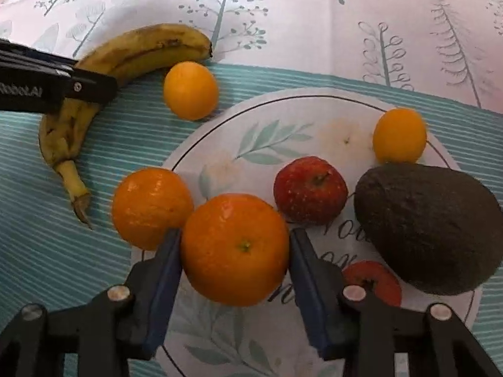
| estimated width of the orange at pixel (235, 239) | 4 cm. |
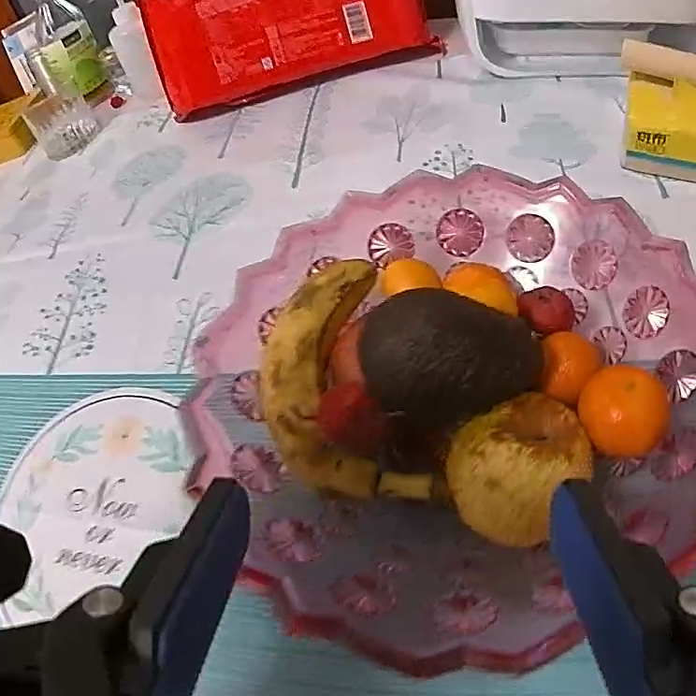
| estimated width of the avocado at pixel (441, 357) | 7 cm. |
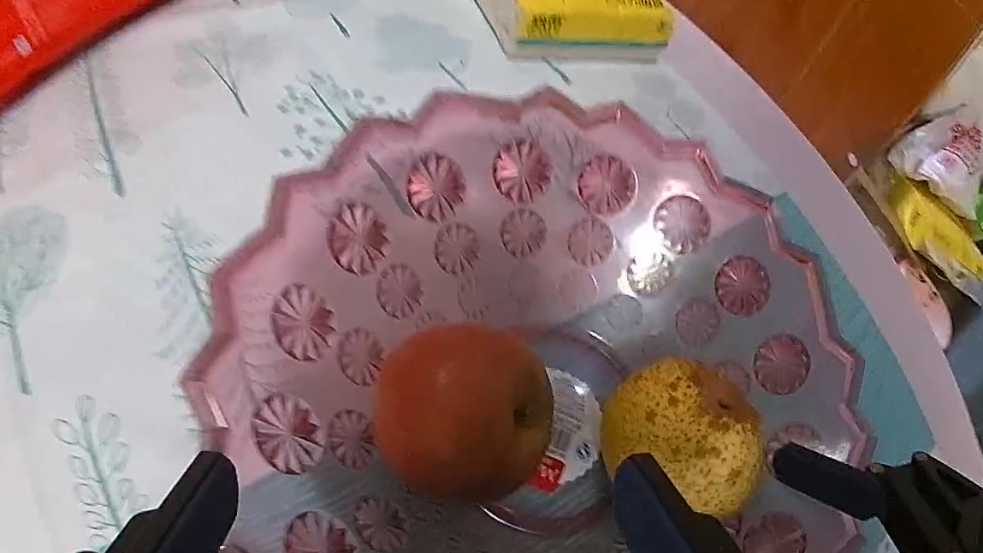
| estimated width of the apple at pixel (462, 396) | 6 cm. |
